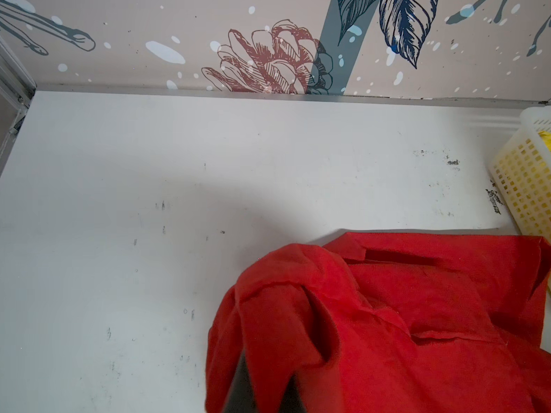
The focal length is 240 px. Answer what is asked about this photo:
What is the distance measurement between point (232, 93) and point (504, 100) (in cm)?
66.8

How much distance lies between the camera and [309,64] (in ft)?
1.550

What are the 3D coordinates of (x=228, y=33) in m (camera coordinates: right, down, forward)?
(-0.084, -0.281, 0.401)

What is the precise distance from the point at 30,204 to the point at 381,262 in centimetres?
50.9

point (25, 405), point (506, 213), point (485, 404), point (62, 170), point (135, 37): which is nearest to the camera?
point (25, 405)

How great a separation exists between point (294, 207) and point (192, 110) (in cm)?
25.3

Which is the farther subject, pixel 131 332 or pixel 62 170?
pixel 62 170

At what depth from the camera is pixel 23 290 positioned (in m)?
0.275

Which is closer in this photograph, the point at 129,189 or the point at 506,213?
the point at 129,189

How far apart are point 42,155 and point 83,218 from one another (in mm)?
130

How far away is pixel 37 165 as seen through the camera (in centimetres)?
33.8

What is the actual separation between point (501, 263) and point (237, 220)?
407 millimetres

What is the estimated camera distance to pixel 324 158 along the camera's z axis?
435 millimetres

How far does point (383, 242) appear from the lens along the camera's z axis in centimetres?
37.1

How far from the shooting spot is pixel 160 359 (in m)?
0.275

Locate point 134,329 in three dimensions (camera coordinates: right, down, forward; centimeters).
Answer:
(-17.4, 14.1, 28.2)

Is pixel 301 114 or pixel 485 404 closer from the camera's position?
pixel 485 404

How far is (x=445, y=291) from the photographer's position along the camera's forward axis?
329mm

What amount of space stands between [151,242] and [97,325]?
108mm

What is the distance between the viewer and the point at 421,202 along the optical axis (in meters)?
0.433

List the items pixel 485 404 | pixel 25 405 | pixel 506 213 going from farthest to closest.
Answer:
pixel 506 213 → pixel 485 404 → pixel 25 405

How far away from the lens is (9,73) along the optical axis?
0.377 m

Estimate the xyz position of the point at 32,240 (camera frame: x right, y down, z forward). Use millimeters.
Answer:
(-328, 43, 298)
